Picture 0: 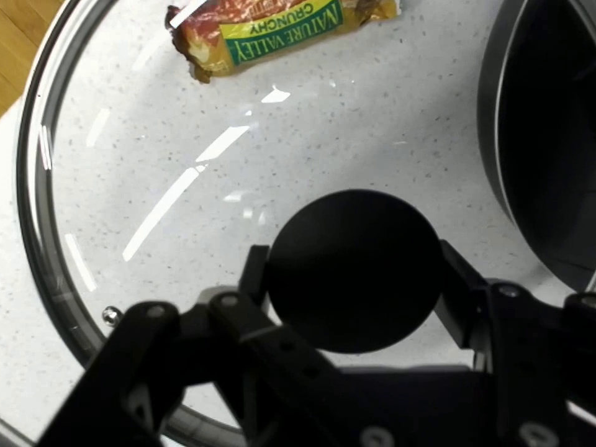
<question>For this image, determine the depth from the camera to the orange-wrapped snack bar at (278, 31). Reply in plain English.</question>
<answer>The orange-wrapped snack bar at (278, 31) sits about 248 millimeters away.</answer>
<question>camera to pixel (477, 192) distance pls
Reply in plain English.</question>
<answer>I'd estimate 322 millimeters.</answer>
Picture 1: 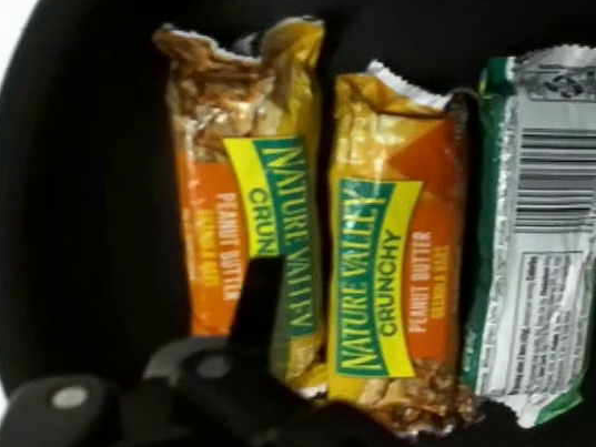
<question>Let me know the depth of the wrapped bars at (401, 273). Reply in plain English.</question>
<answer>Approximately 237 millimeters.</answer>
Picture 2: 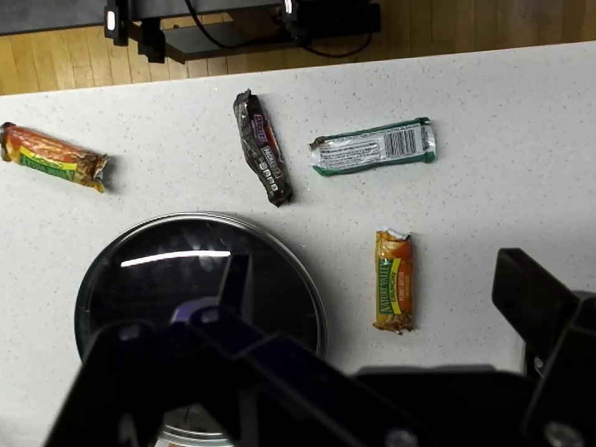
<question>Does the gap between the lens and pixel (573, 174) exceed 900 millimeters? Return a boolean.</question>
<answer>false</answer>
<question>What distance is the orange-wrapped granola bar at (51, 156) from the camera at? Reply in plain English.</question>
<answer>It's about 492 millimeters away.</answer>
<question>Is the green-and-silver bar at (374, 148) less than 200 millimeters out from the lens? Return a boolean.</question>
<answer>false</answer>
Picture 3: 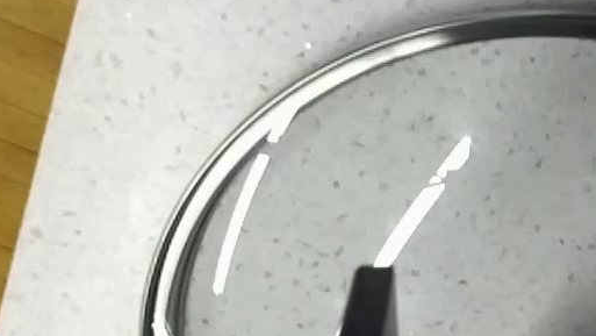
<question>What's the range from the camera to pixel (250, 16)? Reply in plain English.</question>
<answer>It's roughly 269 millimeters from the lens.</answer>
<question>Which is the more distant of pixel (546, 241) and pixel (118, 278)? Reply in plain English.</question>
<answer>Pixel (118, 278), it's more distant.</answer>
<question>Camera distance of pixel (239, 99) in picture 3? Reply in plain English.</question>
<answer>Roughly 281 millimeters.</answer>
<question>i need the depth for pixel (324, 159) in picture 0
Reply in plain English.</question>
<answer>I'd say 305 millimeters.</answer>
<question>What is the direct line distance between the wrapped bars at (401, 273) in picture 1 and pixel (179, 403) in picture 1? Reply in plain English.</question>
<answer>Around 133 millimeters, point to point.</answer>
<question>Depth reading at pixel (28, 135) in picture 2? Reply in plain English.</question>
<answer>493 millimeters.</answer>
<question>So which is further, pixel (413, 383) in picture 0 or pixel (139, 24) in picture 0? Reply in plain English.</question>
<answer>My answer is pixel (139, 24) in picture 0.</answer>
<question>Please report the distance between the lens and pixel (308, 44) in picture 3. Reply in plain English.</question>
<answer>Somewhere near 269 millimeters.</answer>
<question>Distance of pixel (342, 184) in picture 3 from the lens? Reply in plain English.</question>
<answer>284 millimeters, roughly.</answer>
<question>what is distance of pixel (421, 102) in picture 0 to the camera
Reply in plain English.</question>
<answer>296 millimeters, roughly.</answer>
